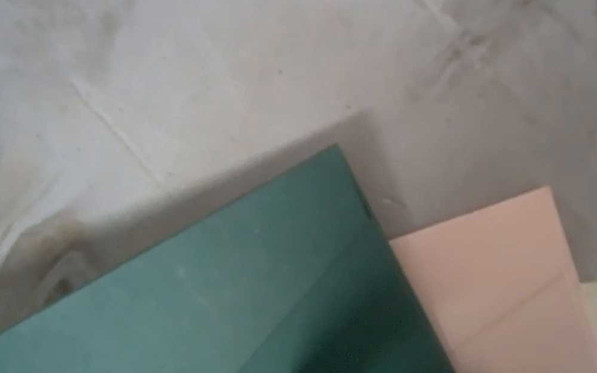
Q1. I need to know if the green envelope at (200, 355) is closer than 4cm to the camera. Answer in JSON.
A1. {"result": false}

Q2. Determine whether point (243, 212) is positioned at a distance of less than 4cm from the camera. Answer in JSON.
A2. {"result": false}

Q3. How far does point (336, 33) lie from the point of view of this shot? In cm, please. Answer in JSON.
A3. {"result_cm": 8.3}

